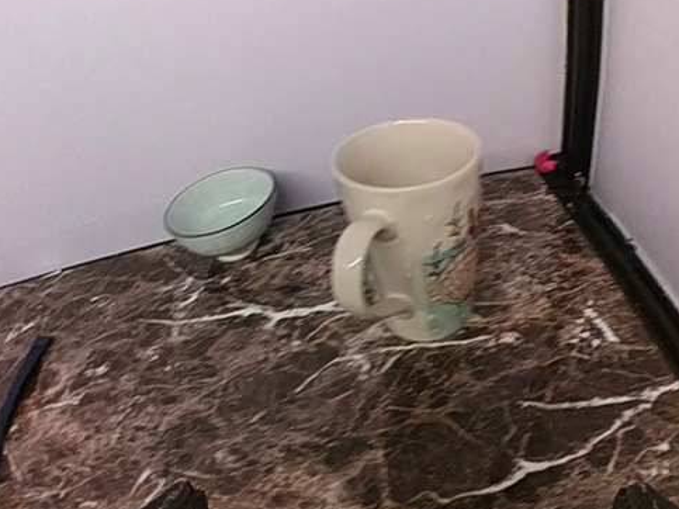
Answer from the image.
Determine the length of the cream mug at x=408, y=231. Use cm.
Approximately 15.6 cm.
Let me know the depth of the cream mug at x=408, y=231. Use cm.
About 27.3 cm.
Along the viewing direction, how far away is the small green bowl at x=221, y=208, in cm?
The small green bowl at x=221, y=208 sits about 45.5 cm away.
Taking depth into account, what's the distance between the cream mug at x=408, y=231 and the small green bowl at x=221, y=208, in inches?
approx 10.4 in
